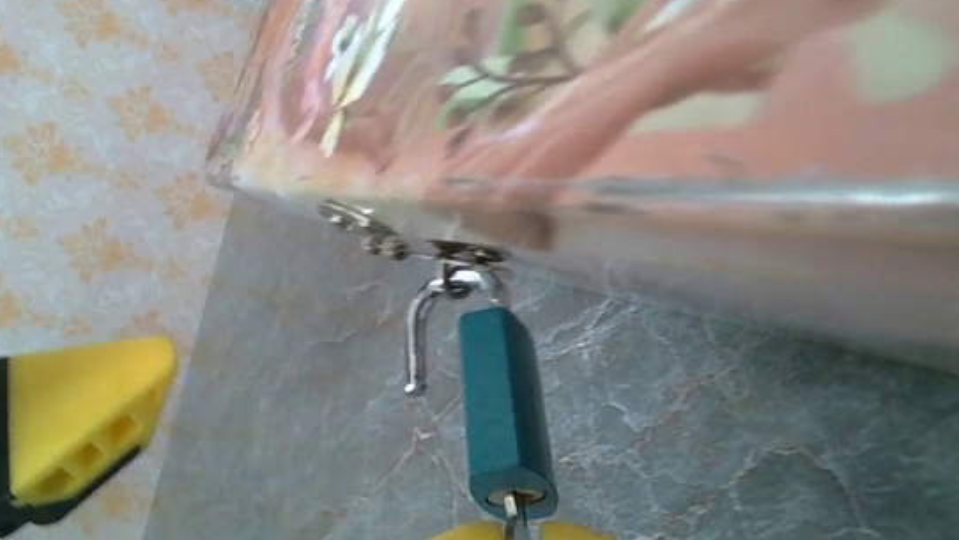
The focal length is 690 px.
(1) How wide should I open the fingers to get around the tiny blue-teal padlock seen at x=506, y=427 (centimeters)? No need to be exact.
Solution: About 1cm.
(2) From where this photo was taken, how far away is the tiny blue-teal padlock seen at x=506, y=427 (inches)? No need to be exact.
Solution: About 4in.
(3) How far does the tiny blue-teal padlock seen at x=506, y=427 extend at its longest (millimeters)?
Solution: About 26mm.
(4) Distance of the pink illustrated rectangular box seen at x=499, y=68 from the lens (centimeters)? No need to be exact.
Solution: About 7cm.
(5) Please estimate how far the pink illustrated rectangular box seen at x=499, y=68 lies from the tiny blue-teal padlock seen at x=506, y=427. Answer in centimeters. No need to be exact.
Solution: About 4cm.
